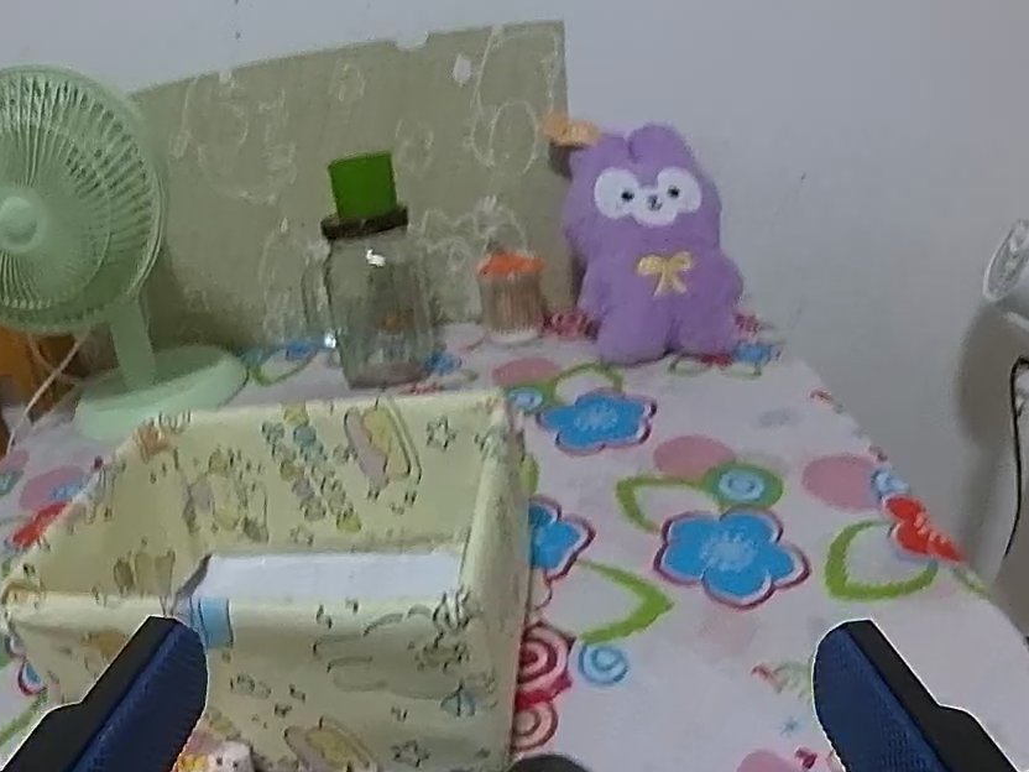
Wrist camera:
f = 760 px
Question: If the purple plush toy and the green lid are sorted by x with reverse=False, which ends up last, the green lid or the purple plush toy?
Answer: the purple plush toy

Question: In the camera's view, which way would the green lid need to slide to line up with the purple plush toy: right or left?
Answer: right

